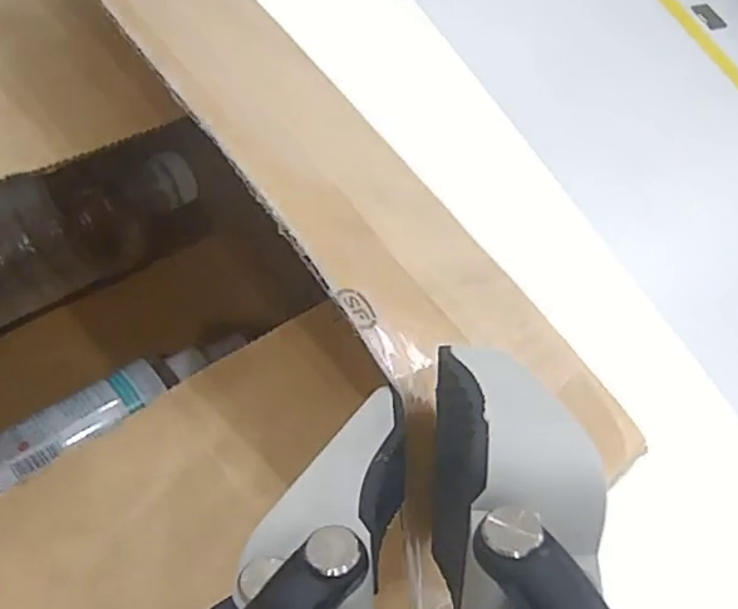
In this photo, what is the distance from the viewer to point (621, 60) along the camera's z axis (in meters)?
1.79

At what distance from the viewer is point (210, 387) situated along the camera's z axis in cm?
20.5

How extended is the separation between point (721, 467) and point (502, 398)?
1.264 feet

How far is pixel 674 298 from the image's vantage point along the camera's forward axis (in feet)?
4.52

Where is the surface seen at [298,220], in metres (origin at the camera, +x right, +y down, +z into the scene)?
(-0.017, -0.019, 0.146)

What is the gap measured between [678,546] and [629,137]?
1.49 metres

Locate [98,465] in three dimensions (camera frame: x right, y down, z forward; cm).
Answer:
(-8.2, 4.8, 18.2)

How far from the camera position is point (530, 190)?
19.29 inches

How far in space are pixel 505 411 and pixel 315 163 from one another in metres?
0.10

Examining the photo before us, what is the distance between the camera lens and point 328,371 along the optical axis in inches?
8.49

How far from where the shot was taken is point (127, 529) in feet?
0.57

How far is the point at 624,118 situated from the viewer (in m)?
1.66

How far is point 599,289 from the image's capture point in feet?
1.49

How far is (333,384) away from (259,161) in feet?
0.28

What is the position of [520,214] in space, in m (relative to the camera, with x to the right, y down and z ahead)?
(0.113, -0.069, 0.473)

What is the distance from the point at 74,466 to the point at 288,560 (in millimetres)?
126

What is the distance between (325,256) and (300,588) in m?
0.08

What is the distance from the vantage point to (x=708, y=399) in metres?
0.42
